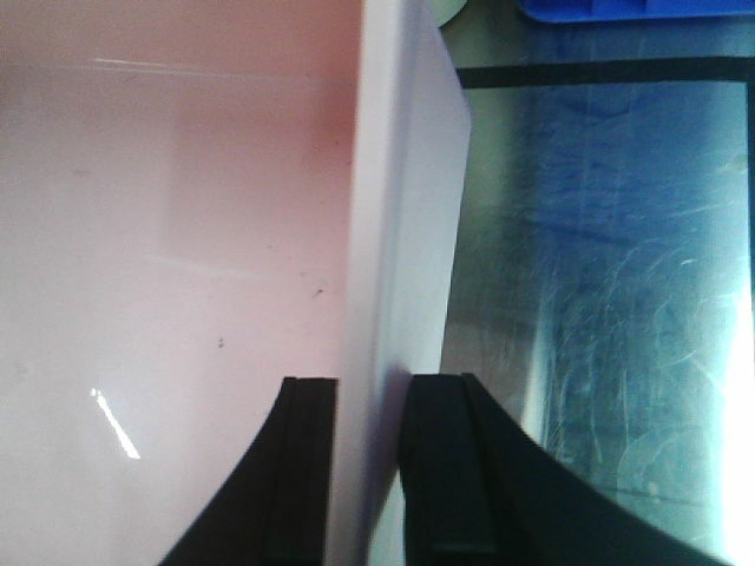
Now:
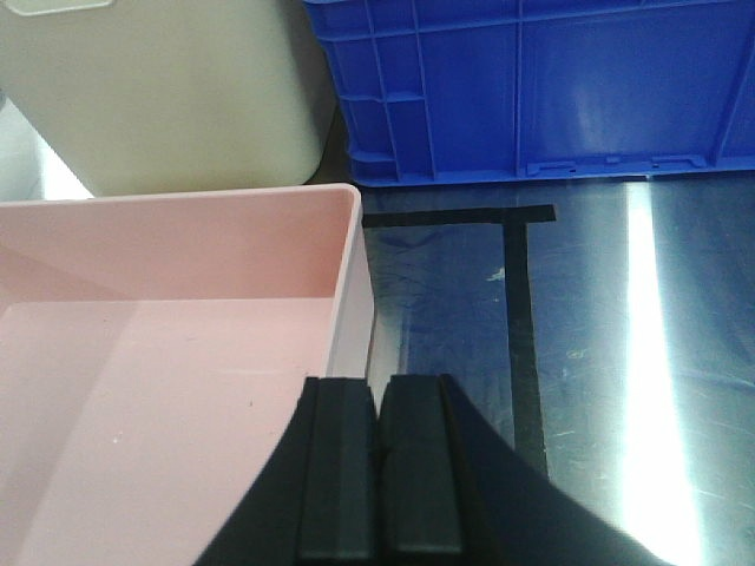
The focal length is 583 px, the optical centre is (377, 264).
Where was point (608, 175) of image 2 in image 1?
out of view
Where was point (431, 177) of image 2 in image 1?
[641, 7]
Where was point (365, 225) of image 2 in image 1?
[538, 81]
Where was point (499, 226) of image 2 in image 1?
[741, 87]
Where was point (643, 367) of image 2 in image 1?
out of view
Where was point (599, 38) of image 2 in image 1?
out of view
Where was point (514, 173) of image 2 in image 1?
out of view
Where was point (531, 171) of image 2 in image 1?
out of view
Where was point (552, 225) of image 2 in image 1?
out of view
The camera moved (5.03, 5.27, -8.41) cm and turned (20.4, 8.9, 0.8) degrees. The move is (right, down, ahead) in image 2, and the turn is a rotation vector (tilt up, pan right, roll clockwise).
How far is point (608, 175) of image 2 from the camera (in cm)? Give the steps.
Match in image 1: out of view, so can't triangulate
Estimated depth ≈ 44.4 cm
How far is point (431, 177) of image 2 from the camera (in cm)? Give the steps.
Match in image 1: (641, 7)
Lens distortion: small
Without the rotation = (641, 7) rotated by (-20.4, -8.9, -0.8) degrees = (519, 234)
Shift in x = 519 − 431 = 88 px
Pixels from centre = 519 − 377 = 142 px
Depth = (focal length × move right − pixels from centre × move ahead) / shift = (583 × 5.03 − 142 × (-8.41)) / 88 = (2932.49 − (-1194.22)) / 88 = 4126.71 / 88 = 46.9 cm
